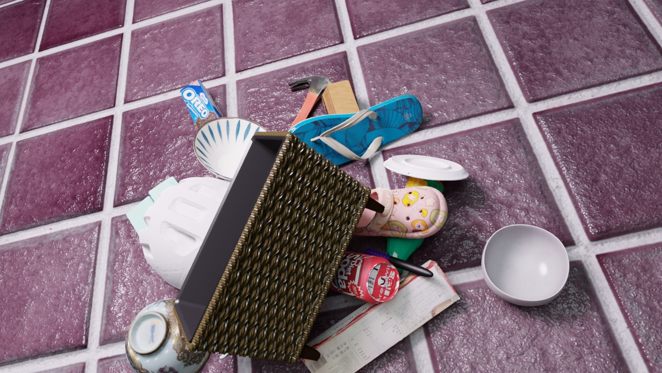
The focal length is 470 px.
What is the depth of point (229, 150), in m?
0.950
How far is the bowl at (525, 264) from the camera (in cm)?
78.5
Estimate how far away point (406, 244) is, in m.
0.825
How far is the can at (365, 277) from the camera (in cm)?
80.5
